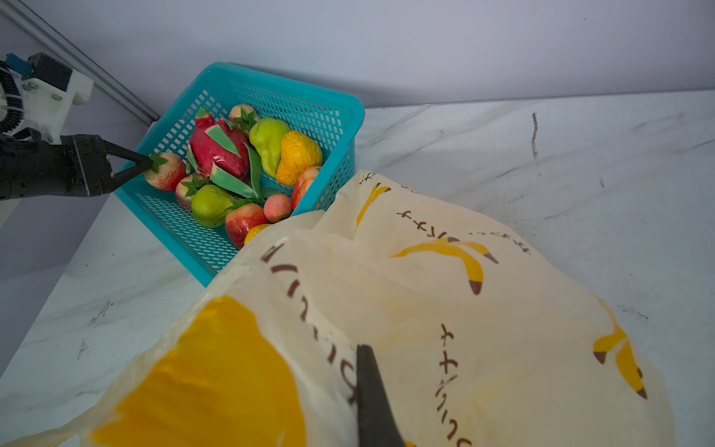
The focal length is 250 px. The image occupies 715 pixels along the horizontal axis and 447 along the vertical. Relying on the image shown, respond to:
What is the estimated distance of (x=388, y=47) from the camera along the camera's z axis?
1.168 feet

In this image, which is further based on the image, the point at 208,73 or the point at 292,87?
the point at 208,73

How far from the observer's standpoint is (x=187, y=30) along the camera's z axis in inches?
16.41

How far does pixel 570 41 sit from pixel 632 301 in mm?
278

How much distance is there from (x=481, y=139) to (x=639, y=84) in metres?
0.199

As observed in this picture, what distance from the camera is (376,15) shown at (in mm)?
325

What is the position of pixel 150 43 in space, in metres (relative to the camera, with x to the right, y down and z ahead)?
(-0.373, -0.298, 0.460)

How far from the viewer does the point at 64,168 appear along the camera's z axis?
0.281 metres

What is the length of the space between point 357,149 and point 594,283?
0.327 metres

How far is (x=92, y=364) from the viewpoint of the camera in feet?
1.312

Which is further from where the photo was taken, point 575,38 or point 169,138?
point 169,138

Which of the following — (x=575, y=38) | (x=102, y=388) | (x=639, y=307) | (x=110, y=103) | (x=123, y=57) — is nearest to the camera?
(x=639, y=307)

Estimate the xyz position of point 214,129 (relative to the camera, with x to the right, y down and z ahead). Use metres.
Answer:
(-0.212, -0.125, 0.384)

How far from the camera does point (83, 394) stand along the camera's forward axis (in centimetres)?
38.2

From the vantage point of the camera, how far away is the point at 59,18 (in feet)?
1.515

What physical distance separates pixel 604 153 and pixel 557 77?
0.115 meters

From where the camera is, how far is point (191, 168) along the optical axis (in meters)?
0.427

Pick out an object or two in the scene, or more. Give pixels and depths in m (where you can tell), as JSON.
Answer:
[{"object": "plastic bag", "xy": [425, 309]}, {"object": "pale strawberry", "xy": [166, 176], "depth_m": 0.399}]
